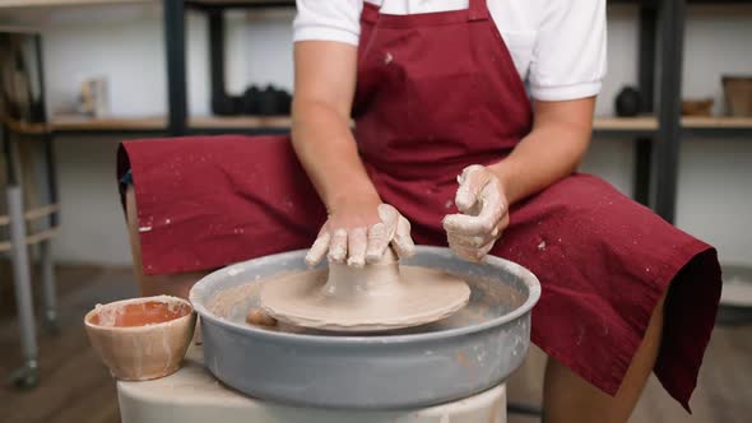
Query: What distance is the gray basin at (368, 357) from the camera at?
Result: 132.3 cm
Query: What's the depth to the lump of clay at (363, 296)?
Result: 153.9 cm
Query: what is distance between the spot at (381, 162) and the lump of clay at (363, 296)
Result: 52.8 cm
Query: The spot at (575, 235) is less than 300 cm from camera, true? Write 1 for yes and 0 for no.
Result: 1
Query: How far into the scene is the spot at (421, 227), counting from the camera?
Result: 188.3 cm
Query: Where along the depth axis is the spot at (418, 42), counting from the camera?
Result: 194.9 cm
